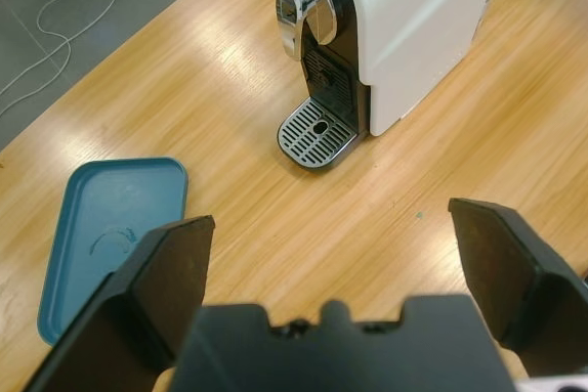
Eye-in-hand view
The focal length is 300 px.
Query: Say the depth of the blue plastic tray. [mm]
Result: 403 millimetres
